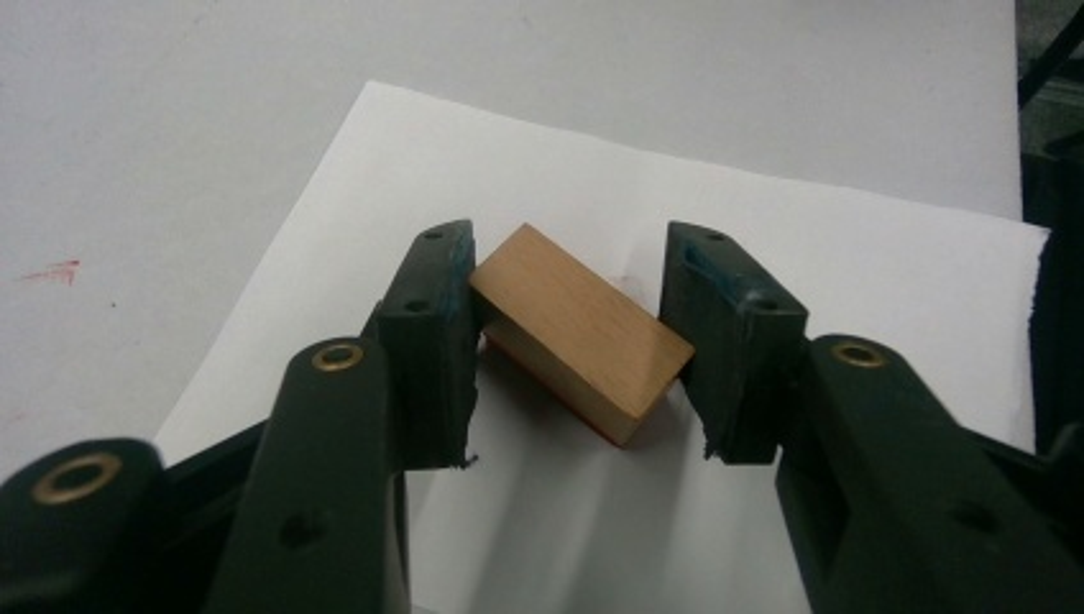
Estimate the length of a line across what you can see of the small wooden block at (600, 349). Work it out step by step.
True size ≈ 3.3 cm
Edge pixels: (489, 259), (662, 400)
Apparent size = sqrt((662 - 489)^2 + (400 - 259)^2) = 223 px
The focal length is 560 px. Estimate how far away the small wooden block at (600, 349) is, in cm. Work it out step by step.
Depth = focal length * true size / apparent size = 560 * 3.3 / 223 = 8.3 cm
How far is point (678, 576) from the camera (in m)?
0.092
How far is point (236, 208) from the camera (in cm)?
12.5
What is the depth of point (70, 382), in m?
0.108
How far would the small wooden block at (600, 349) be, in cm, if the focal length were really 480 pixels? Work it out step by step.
Depth = focal length * true size / apparent size = 480 * 3.3 / 223 = 7.1 cm
